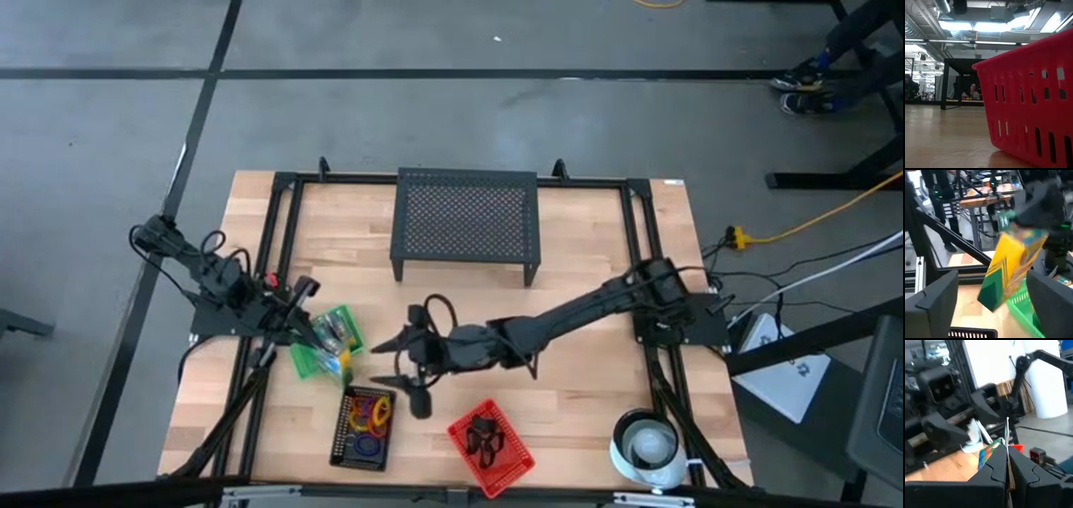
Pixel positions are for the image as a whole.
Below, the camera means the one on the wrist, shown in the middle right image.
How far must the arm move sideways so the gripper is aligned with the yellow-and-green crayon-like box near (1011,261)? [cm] Approximately 2.2 cm to the right.
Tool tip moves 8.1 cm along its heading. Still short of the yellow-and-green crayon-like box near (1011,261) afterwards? no
